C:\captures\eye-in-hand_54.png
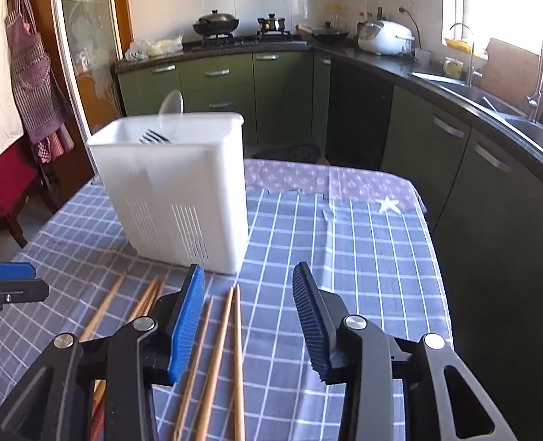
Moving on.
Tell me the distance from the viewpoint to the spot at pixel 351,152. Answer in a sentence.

The camera is 1370 mm from the spot at pixel 351,152.

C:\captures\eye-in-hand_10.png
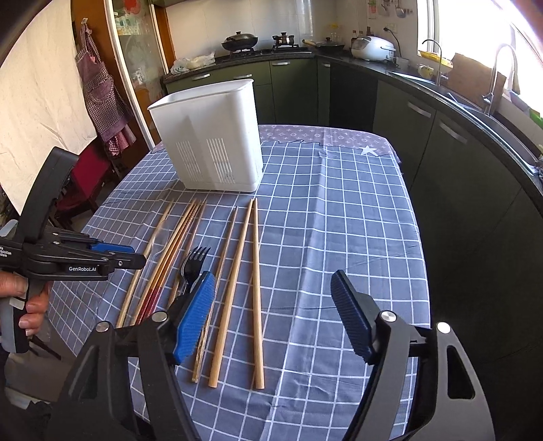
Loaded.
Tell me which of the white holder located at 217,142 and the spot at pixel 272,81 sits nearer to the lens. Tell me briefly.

Closer: the white holder located at 217,142

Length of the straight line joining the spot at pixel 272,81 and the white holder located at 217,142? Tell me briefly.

roughly 1615 mm

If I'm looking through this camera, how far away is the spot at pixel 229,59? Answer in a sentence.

Its depth is about 1348 mm.

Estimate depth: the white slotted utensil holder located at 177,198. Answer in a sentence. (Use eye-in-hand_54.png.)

It's roughly 224 mm from the lens.

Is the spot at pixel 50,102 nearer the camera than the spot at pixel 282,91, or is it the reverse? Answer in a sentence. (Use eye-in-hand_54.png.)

The spot at pixel 50,102 is in front.

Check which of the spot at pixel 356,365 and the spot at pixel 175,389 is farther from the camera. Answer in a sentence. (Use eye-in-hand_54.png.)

The farther one is the spot at pixel 175,389.

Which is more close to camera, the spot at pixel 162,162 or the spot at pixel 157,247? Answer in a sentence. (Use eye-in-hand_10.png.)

That would be the spot at pixel 157,247.

